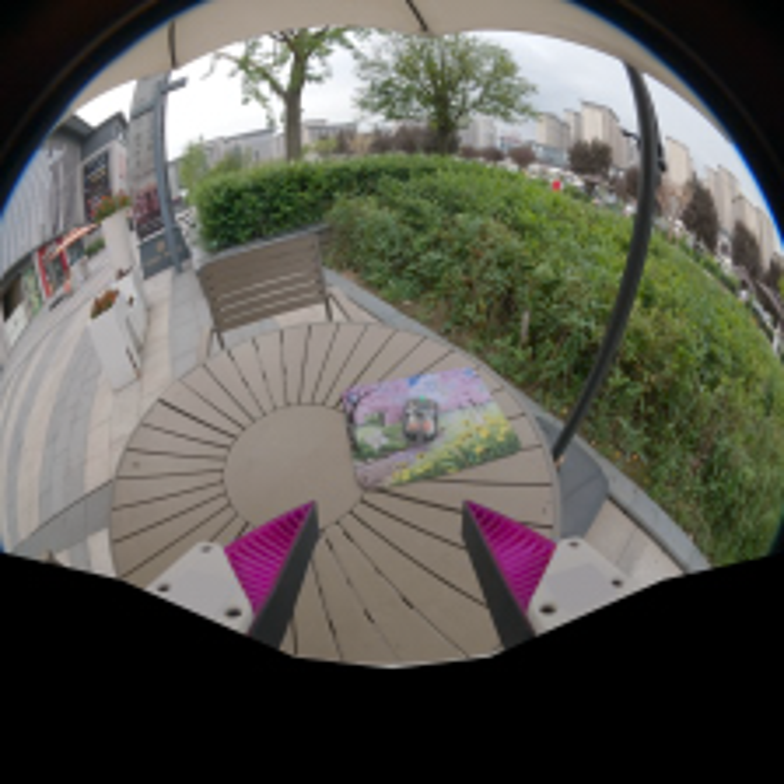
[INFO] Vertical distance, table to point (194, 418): 0.0 inches.
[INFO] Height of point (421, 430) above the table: 0.7 inches.
